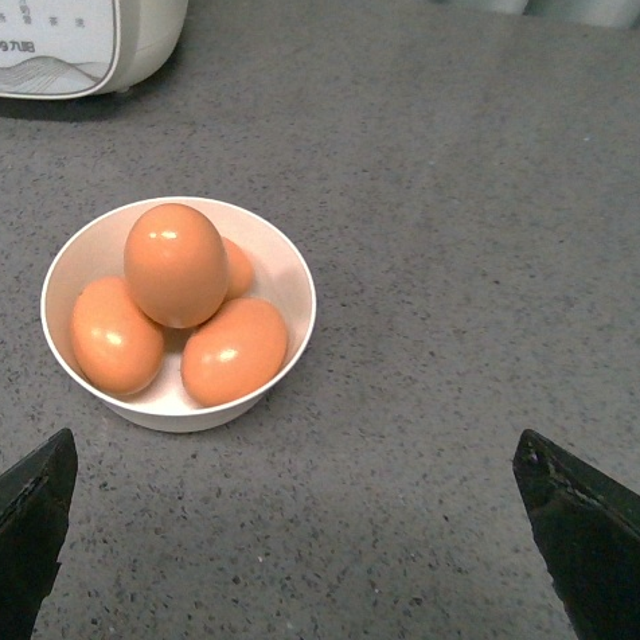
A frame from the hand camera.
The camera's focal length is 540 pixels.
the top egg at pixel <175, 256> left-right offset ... left by 34 mm
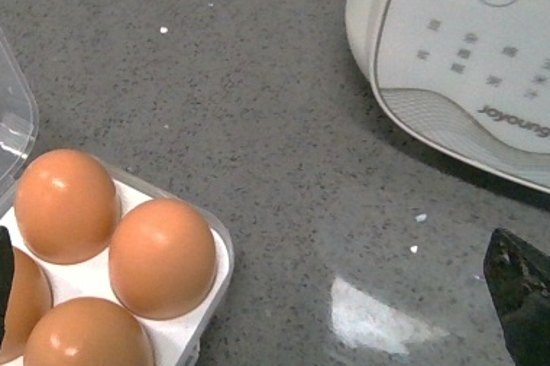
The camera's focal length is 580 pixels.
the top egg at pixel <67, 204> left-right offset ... left by 57 mm
